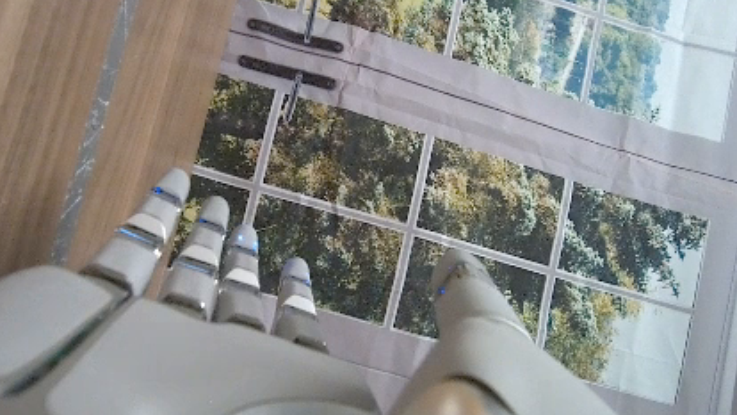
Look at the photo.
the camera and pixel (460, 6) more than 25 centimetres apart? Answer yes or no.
Yes.
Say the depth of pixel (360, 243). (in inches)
Roughly 19.4 inches.
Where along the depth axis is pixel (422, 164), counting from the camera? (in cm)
Roughly 52.2 centimetres.
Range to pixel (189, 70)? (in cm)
Roughly 35.7 centimetres.
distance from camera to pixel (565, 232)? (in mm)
Roughly 563 millimetres.
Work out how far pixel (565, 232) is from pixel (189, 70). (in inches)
Roughly 19.3 inches.
